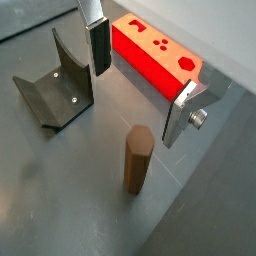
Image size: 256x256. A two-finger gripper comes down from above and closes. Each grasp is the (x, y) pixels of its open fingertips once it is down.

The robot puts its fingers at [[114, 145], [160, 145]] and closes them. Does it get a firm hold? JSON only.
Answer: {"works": true}

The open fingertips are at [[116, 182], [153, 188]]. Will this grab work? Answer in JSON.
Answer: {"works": false, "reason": "slips"}

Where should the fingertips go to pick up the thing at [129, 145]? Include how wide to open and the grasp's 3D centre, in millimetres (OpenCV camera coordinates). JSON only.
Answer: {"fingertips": [[117, 150], [158, 163]], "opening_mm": 53, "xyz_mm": [16, 28, 198]}

